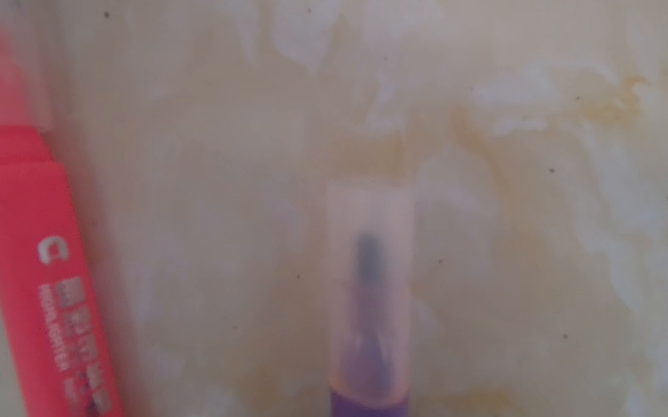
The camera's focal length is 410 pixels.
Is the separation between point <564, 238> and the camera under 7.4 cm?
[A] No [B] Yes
[A]
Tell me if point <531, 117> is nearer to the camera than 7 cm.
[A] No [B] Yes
[A]
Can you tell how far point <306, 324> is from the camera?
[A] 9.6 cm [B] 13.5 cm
[A]
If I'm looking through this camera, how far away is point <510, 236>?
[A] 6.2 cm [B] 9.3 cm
[B]
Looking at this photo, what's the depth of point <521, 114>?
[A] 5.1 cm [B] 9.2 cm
[B]
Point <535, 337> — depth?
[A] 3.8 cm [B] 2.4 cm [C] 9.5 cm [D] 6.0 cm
[C]
